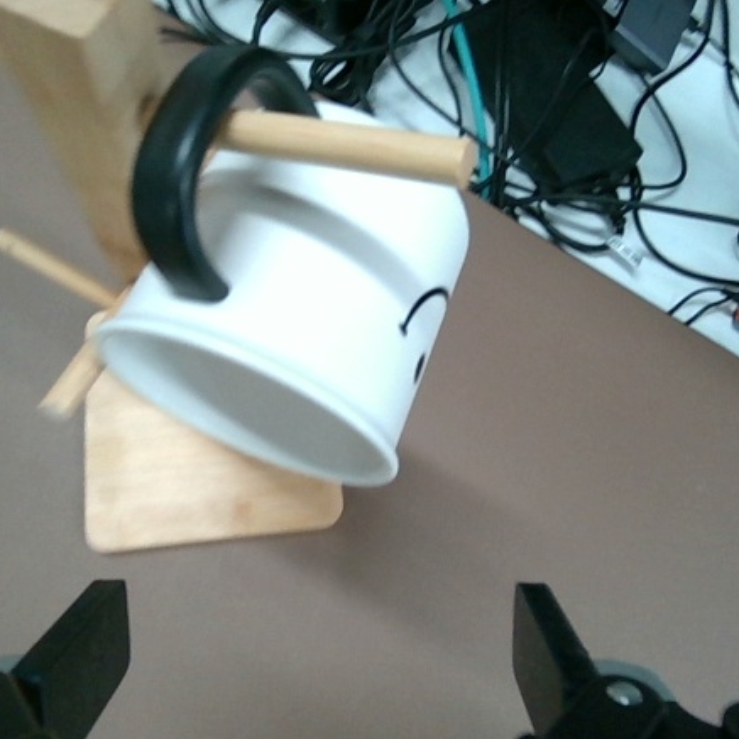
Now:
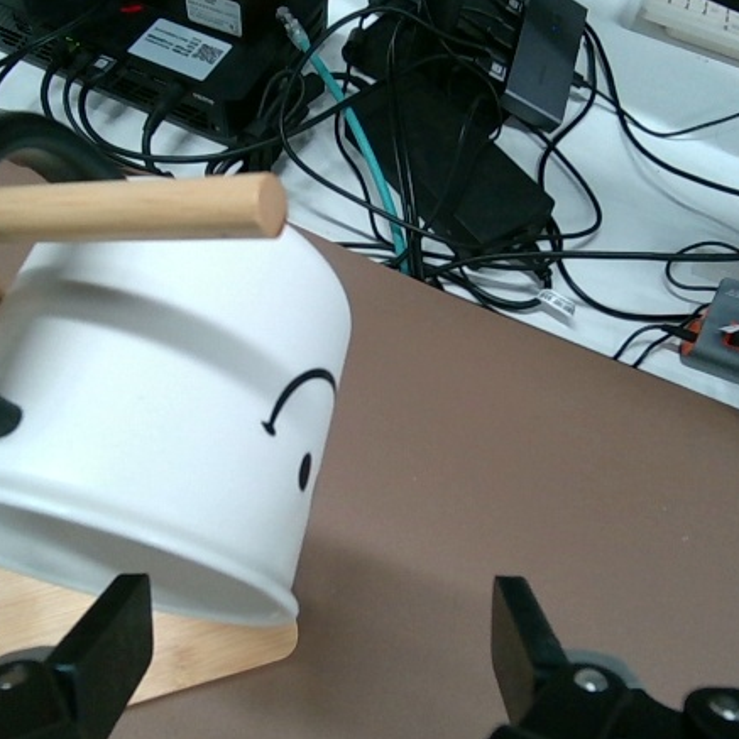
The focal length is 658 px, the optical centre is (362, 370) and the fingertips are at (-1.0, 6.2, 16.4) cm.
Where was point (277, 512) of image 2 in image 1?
[396, 395]
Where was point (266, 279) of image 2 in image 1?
[416, 210]
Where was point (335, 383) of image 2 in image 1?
[448, 301]
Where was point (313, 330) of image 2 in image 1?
[443, 256]
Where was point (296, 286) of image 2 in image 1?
[437, 219]
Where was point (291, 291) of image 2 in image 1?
[433, 222]
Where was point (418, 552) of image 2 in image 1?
[455, 457]
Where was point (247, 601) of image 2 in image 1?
[358, 459]
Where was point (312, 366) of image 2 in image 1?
[438, 285]
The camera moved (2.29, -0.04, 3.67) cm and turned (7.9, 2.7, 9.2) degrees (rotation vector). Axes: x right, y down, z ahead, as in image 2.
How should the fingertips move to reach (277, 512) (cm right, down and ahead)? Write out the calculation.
Same point in image 1: (396, 395)
Lens distortion: small
With the camera's turn undone = (396, 395) rotated by (-7.9, -2.7, -9.2) degrees = (376, 483)
Disparity in x = 376 - 277 = 99 px
Pixels from centre = 376 - 362 = 14 px
Depth = (focal length × move right - pixels from centre × move ahead) / disparity = (658 × 2.29 - 14 × 3.67) / 99 = (1506.82 - 51.38) / 99 = 1455.44 / 99 = 14.7 cm
Right of the camera = (x - centre x) × depth / focal length = (277 - 362) × 14.7 / 658 = -1.9 cm
Down from the camera = (y - centre y) × depth / focal length = (512 - 370) × 14.7 / 658 = 3.2 cm
Offset = (right, down, depth) - fingertips = (-1.9, 3.2, 14.7) - (-1.0, 6.2, 16.4) = (-0.9, -3.0, -1.7) cm
Between the fingers? no
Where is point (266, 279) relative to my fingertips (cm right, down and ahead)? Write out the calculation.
Same point in image 1: (416, 210)
Lens distortion: small
With the camera's turn undone = (416, 210) rotated by (-7.9, -2.7, -9.2) degrees = (366, 300)
Disparity in x = 366 - 266 = 100 px
Pixels from centre = 366 - 362 = 4 px
Depth = (focal length × move right - pixels from centre × move ahead) / disparity = (658 × 2.29 - 4 × 3.67) / 100 = (1506.82 - 14.68) / 100 = 1492.14 / 100 = 14.9 cm
Right of the camera = (x - centre x) × depth / focal length = (266 - 362) × 14.9 / 658 = -2.2 cm
Down from the camera = (y - centre y) × depth / focal length = (279 - 370) × 14.9 / 658 = -2.1 cm
Offset = (right, down, depth) - fingertips = (-2.2, -2.1, 14.9) - (-1.0, 6.2, 16.4) = (-1.2, -8.3, -1.5) cm
Between the fingers? no
